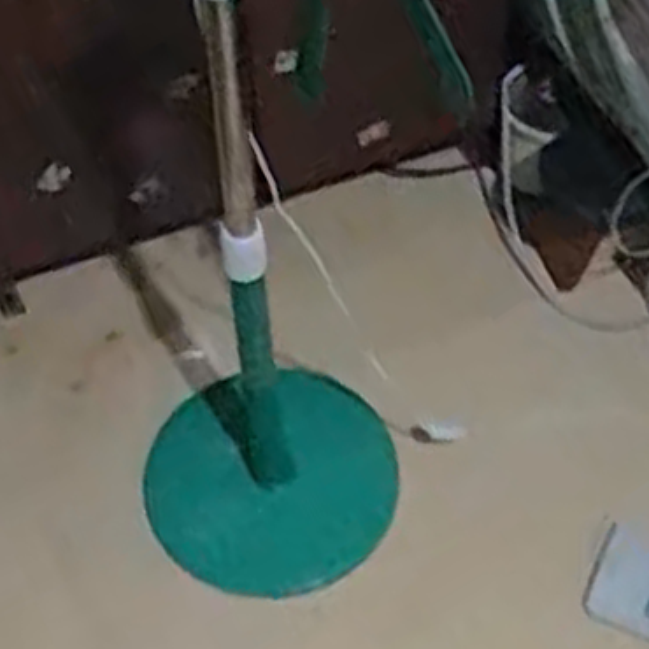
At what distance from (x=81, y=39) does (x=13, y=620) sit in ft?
2.17

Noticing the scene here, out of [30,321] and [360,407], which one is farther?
[30,321]

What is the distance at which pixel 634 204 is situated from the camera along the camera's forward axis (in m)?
1.58

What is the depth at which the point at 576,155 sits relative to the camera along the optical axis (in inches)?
65.51

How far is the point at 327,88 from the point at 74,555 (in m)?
0.63

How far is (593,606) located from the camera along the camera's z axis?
4.738 ft

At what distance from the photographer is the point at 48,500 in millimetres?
1549

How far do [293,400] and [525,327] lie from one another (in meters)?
0.33

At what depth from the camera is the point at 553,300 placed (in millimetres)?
1693

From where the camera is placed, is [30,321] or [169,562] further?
[30,321]

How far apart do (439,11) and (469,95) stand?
141mm

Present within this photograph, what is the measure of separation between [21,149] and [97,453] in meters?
0.37

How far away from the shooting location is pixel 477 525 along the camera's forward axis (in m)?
1.50

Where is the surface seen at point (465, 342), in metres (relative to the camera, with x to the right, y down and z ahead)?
(0.177, 0.023, 1.636)

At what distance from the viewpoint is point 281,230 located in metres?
1.64

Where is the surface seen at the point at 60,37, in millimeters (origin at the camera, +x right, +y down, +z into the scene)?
(-285, -310, 1401)

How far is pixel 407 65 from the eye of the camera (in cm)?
158.1

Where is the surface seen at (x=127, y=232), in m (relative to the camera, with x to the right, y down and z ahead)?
(-0.255, -0.119, 1.683)

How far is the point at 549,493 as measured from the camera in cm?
150.5

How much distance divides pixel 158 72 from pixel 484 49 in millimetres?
465
